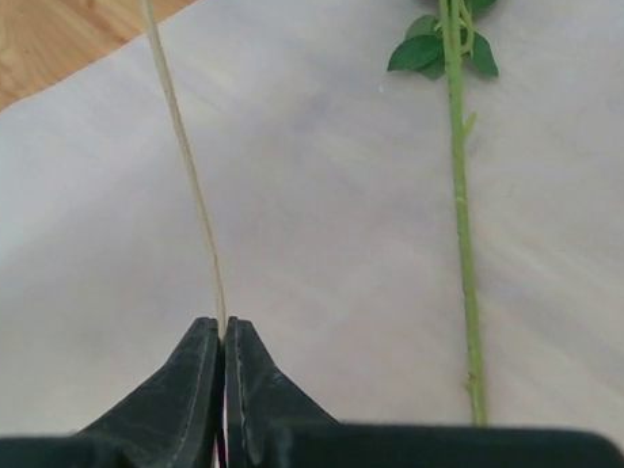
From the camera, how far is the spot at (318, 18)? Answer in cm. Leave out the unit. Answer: 36.3
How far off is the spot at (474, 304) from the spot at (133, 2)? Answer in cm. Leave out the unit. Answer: 31.2
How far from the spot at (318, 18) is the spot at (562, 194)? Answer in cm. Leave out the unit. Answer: 17.8
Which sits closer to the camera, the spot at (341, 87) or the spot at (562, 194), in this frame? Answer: spot at (562, 194)
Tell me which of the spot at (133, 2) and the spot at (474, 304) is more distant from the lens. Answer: spot at (133, 2)
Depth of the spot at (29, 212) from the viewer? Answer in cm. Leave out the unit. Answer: 31.6
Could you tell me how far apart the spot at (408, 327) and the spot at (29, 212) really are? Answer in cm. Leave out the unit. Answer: 21.9
